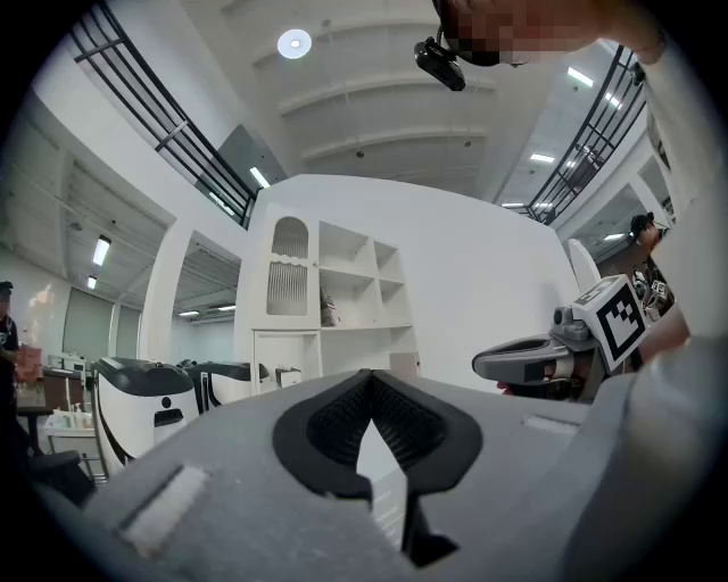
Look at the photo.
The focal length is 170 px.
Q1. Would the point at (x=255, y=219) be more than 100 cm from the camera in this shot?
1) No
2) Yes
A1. 2

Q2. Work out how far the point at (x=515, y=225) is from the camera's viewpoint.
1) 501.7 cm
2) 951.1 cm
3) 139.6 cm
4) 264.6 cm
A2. 3

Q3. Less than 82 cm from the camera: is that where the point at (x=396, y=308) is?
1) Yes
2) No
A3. 2

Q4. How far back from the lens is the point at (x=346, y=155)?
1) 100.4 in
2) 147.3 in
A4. 2

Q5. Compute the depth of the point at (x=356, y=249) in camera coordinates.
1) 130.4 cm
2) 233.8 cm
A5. 1

